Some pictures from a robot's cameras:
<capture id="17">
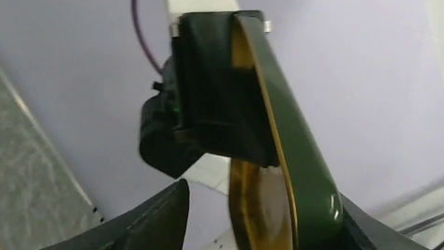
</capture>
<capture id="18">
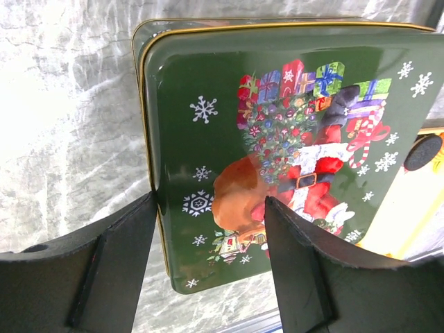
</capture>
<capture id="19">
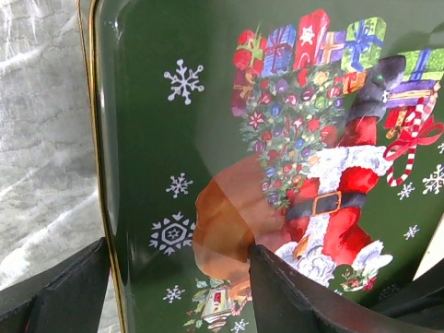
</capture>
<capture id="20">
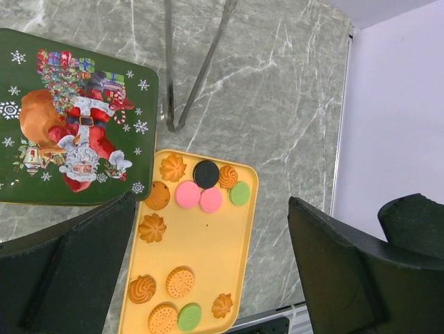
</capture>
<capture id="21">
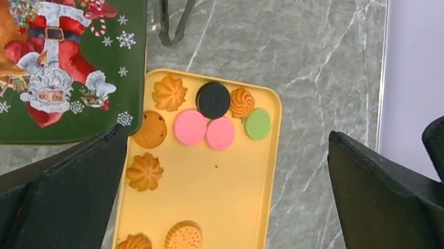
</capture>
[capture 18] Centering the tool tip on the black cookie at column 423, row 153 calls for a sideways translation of 23 cm right.
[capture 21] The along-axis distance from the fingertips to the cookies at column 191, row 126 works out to 17 cm.
